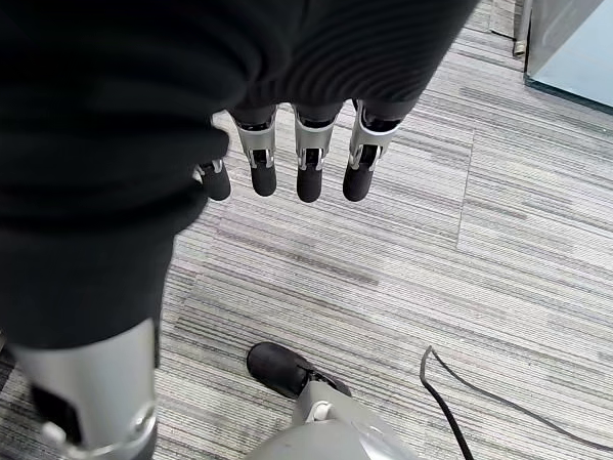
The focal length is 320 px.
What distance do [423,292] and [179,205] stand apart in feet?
2.026

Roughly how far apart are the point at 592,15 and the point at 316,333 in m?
0.762

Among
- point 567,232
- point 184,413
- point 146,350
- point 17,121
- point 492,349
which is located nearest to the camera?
point 17,121

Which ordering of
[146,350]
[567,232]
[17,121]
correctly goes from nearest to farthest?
1. [17,121]
2. [146,350]
3. [567,232]

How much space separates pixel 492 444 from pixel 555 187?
52.7 cm

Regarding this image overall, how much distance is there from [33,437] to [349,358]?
0.530m

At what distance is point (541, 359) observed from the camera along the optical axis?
0.591 meters

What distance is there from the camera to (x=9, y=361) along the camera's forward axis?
50.3 cm

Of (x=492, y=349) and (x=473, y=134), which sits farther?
(x=473, y=134)

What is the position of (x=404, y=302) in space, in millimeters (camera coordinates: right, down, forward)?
(180, 135, 603)

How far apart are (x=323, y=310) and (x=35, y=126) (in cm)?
56.9

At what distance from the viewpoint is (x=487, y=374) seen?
1.878ft

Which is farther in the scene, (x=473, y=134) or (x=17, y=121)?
(x=473, y=134)

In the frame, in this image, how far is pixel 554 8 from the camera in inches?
28.94

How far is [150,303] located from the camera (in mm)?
64

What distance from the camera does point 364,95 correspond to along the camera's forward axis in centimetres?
8.9

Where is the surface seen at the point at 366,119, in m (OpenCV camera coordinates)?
(0.020, -0.038, 0.114)

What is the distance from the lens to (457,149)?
737mm

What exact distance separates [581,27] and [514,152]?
0.243 m

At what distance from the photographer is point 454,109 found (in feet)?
2.543

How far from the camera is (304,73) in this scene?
0.078 m

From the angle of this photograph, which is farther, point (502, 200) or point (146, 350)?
point (502, 200)

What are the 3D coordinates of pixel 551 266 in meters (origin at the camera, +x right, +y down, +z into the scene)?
(0.474, 0.073, 0.658)
